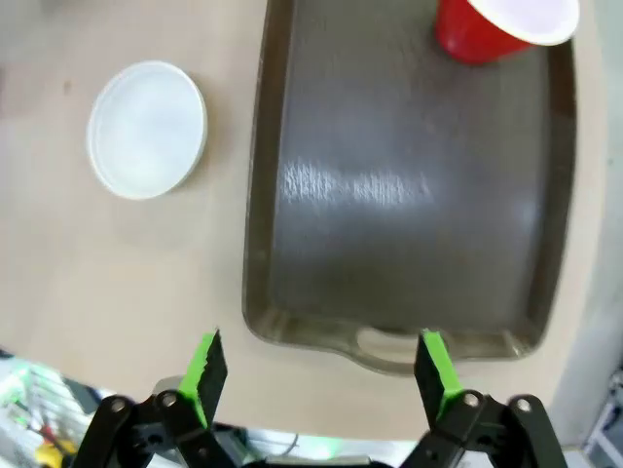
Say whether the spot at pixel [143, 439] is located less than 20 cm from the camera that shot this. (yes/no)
Yes
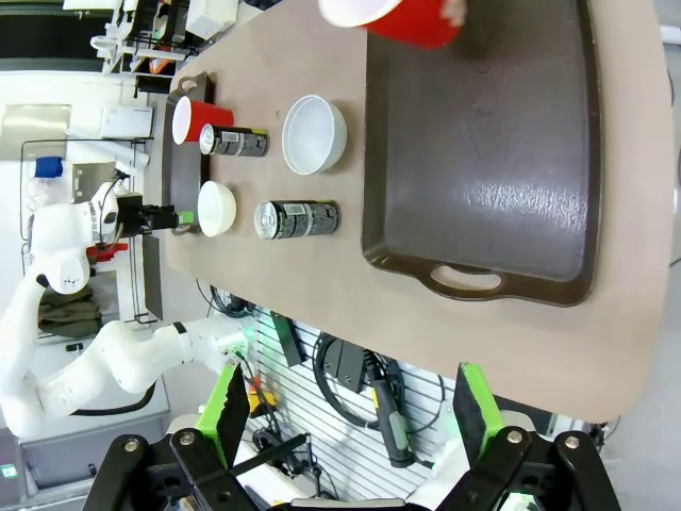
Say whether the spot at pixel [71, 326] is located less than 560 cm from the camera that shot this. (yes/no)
Yes
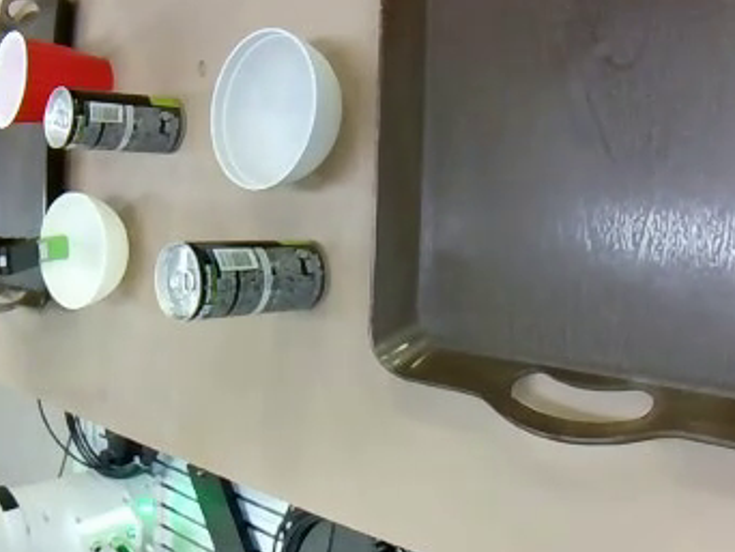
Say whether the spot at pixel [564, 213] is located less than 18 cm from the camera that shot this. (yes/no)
No
